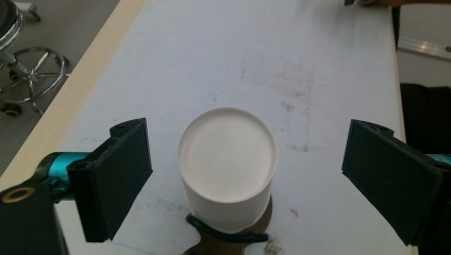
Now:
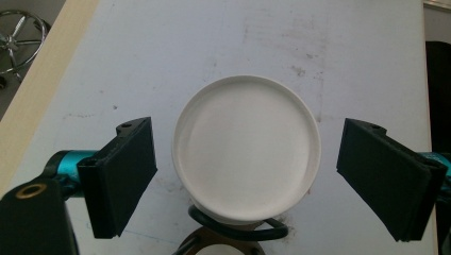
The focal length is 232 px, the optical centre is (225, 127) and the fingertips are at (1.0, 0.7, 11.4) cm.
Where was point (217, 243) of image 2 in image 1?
out of view
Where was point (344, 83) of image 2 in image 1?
[328, 118]
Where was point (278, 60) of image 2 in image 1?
[270, 96]
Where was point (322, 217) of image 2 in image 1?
[309, 239]
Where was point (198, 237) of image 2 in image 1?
[193, 253]
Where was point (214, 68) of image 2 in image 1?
[214, 102]
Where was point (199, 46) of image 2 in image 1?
[202, 83]
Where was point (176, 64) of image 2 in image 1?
[181, 98]
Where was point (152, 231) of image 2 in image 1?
[151, 247]
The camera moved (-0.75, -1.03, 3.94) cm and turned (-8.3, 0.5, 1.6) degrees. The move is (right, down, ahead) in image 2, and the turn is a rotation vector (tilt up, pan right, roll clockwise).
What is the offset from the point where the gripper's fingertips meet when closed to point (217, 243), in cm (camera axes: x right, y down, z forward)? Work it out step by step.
In image 1: out of view, so can't triangulate
Depth by eye ≈ 25.1 cm
Right of the camera ≈ -0.9 cm
Down from the camera ≈ 12.7 cm
From the fingertips = (right, down, depth) - fingertips = (-0.9, 12.7, 25.1) - (1.0, 0.7, 11.4) = (-1.9, 12.0, 13.7) cm
Between the fingers? no
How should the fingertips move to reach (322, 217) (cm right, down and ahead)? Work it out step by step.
In image 1: (309, 239)
Lens distortion: small
Without the rotation = (309, 239) rotated by (8.3, -0.5, -1.6) degrees = (305, 198)
Parallax in y = 198 - 217 = -19 px
Pixels from centre = 198 - 127 = 71 px
Depth = (focal length * move down - pixels from centre * move ahead) / parallax = (232 * (-1.03) - 71 * 3.94) / (-19) = (-238.96 - 279.74) / (-19) = -518.7 / (-19) = 27.3 cm
Right of the camera ≈ 11.6 cm
Down from the camera ≈ 10.7 cm
From the fingertips = (right, down, depth) - fingertips = (11.6, 10.7, 27.3) - (1.0, 0.7, 11.4) = (10.6, 10.0, 15.9) cm
Between the fingers? no
